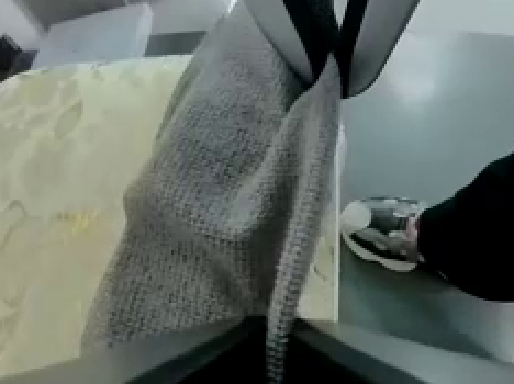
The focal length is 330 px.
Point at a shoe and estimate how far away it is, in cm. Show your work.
Pixel: (374, 227)
Edges: (379, 261), (381, 198)
Span in pixels = sqrt((381 - 379)**2 + (261 - 198)**2) = 63 px
Real span ~ 10.3 cm
Distance from the camera = focal length * real span / span in pixels = 330 * 10.3 / 63 = 54.0 cm
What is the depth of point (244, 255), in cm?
12.2
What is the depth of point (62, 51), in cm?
81.4
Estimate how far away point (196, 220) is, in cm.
12.7
